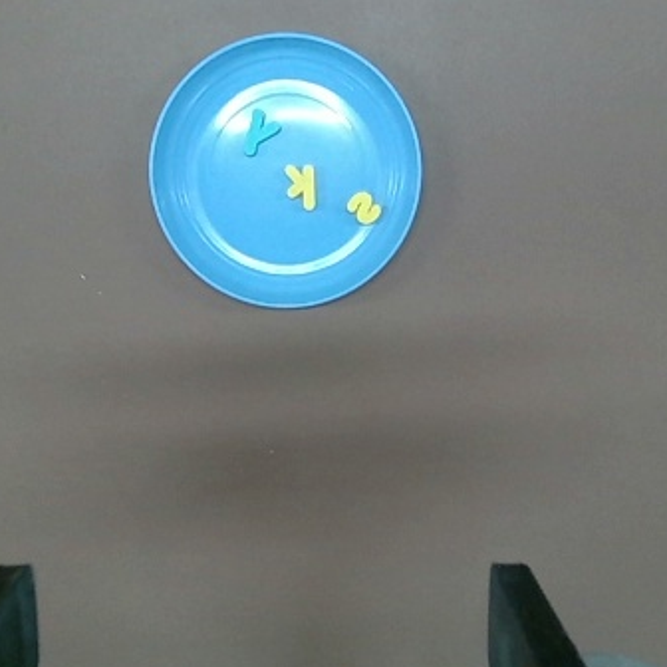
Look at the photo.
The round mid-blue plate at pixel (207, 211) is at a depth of 578mm.
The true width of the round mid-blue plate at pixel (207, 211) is 198mm.
